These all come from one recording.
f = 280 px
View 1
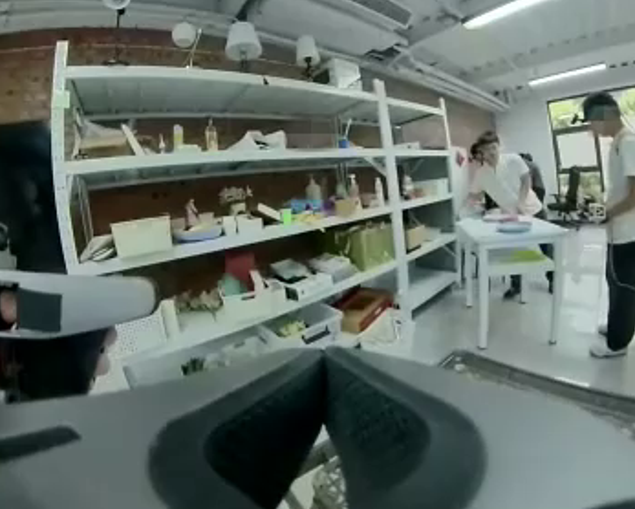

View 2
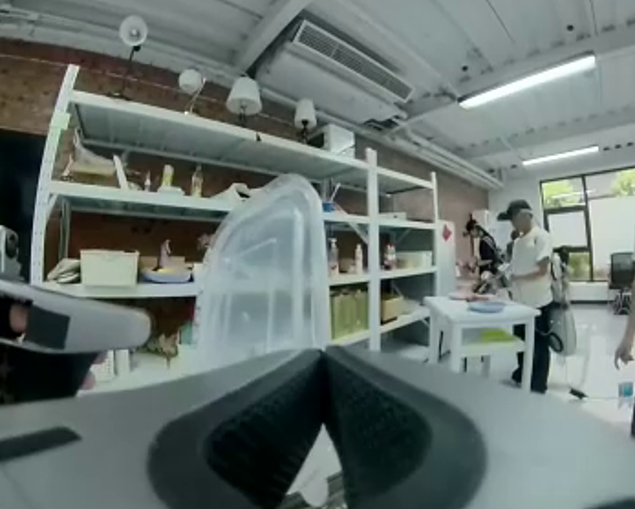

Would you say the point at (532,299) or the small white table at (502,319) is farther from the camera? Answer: The point at (532,299) is more distant.
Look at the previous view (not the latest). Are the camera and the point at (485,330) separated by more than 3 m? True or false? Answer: false
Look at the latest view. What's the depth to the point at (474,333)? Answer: Somewhere near 1.80 m.
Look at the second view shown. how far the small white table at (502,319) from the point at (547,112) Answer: Roughly 3.08 m.
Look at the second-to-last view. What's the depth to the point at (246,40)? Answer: It's roughly 1.21 m from the lens.
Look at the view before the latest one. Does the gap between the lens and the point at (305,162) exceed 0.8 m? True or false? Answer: true
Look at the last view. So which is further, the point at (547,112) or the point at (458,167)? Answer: The point at (458,167).
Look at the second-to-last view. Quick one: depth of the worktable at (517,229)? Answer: It's 1.59 m away.
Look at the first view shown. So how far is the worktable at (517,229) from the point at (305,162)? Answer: approx 1.62 m
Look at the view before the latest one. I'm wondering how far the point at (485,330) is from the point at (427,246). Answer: It comes to 0.88 m.
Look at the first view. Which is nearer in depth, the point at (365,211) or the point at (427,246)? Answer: The closer one is the point at (365,211).
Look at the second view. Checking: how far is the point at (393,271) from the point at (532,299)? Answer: I get 1.10 m.
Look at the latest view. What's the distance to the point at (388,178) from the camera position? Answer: I'd estimate 2.30 m.
